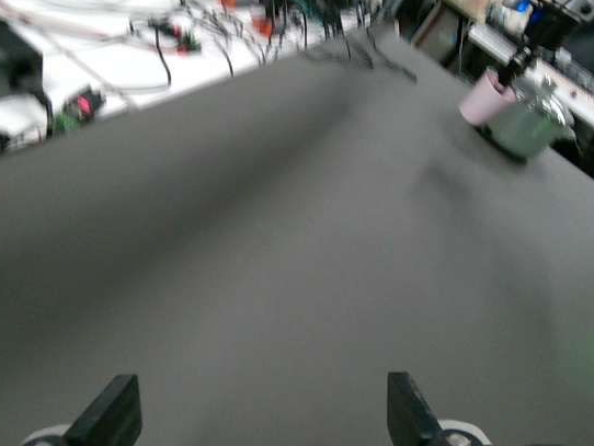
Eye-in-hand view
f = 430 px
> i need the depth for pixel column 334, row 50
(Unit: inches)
~43.7 inches
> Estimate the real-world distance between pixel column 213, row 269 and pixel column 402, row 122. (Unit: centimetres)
~69.6 centimetres
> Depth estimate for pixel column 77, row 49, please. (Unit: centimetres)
~63.6 centimetres
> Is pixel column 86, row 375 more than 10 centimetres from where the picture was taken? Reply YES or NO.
YES
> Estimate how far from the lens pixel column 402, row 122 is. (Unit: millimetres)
~1011 millimetres
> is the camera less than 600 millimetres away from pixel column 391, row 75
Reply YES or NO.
NO
